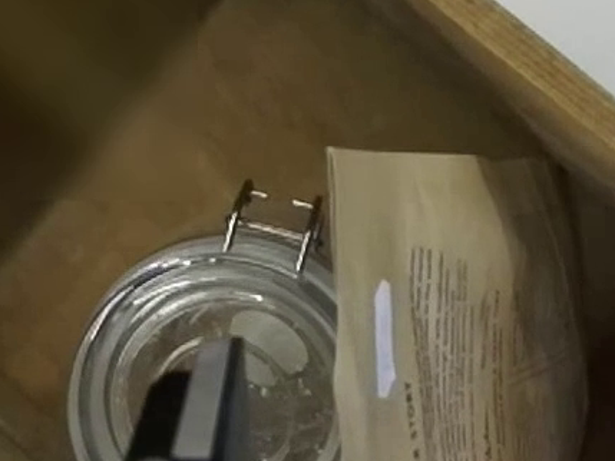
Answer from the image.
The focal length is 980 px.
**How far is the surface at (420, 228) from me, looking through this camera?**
22.4 cm

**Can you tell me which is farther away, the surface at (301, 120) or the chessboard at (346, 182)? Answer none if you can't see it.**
none

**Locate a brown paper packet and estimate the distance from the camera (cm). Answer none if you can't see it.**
(452, 348), 24.0 cm

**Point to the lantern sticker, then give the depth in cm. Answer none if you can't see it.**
none

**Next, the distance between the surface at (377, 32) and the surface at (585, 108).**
15.1 cm

